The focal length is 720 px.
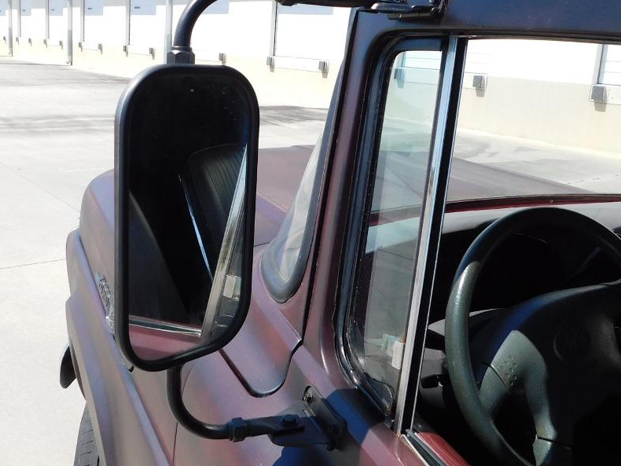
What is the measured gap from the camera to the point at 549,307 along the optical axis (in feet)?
3.95

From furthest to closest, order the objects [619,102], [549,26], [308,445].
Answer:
1. [619,102]
2. [308,445]
3. [549,26]

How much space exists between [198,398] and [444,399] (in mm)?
505

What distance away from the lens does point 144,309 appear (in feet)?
3.42

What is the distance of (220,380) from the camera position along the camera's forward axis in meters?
1.41

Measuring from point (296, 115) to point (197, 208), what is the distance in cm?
1489

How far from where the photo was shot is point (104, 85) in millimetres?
21650

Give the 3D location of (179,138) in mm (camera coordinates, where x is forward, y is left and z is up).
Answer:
(1025, 188, 136)

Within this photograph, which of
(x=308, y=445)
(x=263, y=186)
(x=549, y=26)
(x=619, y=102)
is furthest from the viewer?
(x=263, y=186)

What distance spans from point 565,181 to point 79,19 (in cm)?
3069

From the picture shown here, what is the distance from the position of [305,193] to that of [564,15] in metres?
0.62

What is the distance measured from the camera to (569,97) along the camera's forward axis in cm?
118

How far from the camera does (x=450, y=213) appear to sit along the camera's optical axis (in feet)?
5.01

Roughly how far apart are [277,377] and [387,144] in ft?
1.55

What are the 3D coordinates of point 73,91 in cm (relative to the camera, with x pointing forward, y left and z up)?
(1919, 645, 385)

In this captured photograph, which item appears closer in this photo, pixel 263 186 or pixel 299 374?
pixel 299 374

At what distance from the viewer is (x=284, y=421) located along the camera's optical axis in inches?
43.7

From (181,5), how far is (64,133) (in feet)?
36.7

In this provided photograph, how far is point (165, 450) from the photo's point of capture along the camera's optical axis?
1485mm

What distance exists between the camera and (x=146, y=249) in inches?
41.7

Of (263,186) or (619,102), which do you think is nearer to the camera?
(619,102)

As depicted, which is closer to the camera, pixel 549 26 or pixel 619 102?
pixel 549 26

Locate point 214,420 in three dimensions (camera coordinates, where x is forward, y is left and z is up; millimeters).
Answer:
(1361, 182, -352)
